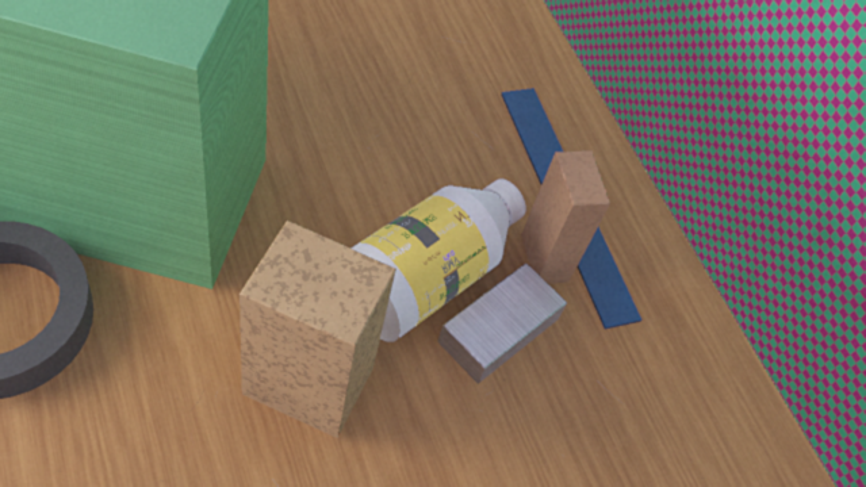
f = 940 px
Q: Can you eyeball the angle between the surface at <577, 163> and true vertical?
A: 90°
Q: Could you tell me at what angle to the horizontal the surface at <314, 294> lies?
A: 0°
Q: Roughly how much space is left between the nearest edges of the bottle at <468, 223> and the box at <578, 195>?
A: 0.2 in
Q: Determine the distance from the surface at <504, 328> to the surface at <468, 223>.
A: 2.7 in
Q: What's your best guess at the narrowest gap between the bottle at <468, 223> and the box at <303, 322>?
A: 0.6 in
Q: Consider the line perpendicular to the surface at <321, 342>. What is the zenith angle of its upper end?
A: 90°
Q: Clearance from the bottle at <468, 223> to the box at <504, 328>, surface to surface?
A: 0.4 in
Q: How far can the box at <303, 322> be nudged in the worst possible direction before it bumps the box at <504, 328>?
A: 1.8 in
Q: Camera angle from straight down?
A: 35°
